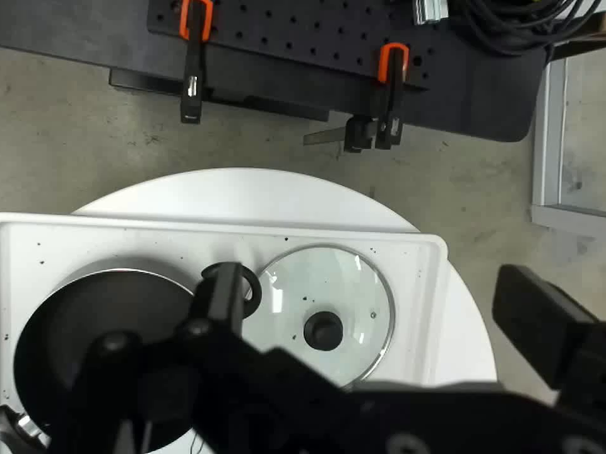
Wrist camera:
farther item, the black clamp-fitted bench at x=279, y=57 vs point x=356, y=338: Point x=356, y=338
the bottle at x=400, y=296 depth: Not in this picture
